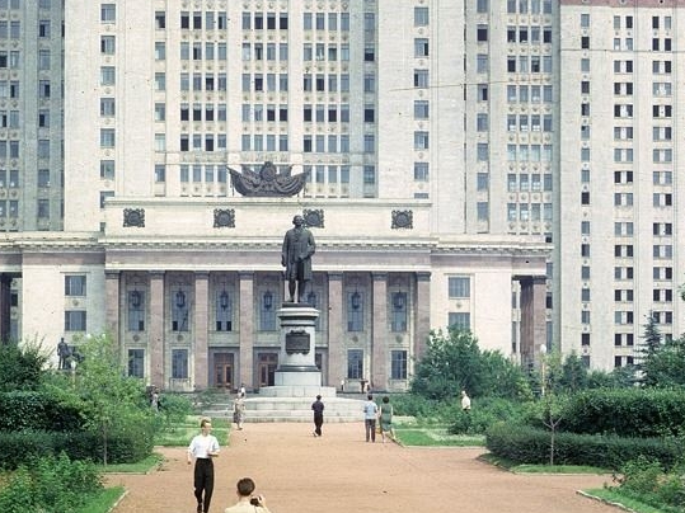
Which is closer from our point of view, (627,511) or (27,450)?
(627,511)

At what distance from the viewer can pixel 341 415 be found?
7971cm

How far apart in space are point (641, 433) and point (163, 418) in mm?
26218

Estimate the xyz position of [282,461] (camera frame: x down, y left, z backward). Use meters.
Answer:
(6.41, 1.86, -48.74)

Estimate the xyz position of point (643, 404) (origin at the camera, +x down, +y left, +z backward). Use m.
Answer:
(4.22, -8.59, -44.27)

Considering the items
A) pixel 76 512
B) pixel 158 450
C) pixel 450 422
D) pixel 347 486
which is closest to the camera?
pixel 76 512

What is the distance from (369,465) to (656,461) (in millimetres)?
11942

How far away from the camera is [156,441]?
59.4m

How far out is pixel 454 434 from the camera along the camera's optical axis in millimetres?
65704

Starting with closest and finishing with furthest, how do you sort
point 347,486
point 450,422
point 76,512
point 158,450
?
point 76,512 → point 347,486 → point 158,450 → point 450,422

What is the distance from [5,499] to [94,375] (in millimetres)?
18141

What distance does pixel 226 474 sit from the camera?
4338 centimetres

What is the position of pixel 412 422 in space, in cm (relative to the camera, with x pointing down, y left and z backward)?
(833, -351, -7823)

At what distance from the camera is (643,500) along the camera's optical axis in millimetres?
33707

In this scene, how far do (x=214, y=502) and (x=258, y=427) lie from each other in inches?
1426

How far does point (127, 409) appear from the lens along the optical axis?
47.4 meters

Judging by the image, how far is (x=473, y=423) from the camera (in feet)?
215

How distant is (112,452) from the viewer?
45.8m

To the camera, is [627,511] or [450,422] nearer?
[627,511]

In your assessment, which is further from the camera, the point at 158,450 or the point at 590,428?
the point at 158,450

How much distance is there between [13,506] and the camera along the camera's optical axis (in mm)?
28131

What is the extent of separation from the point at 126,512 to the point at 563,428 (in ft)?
60.5

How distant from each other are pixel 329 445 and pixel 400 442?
2.97 meters
